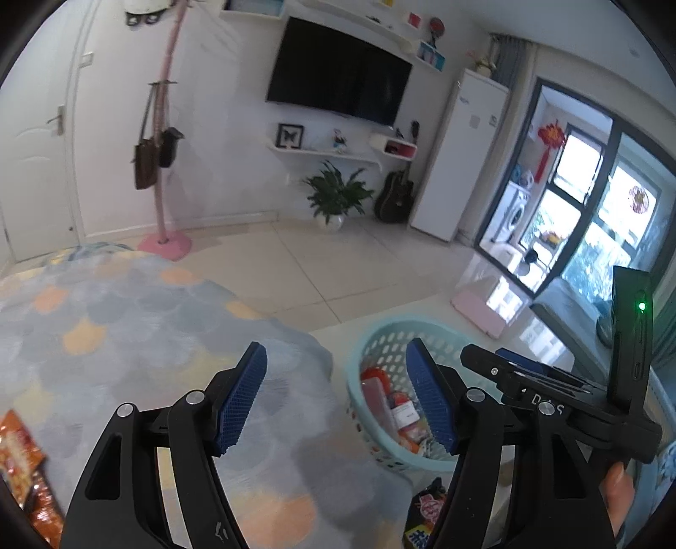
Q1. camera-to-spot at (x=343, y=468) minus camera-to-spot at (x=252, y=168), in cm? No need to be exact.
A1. -140

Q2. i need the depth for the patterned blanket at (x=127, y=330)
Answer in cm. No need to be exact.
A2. 18

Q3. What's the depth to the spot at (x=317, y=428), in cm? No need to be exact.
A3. 18

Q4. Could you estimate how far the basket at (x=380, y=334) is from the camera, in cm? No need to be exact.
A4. 39

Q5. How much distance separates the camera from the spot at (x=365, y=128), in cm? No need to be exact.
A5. 176

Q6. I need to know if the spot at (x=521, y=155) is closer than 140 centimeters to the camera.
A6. no

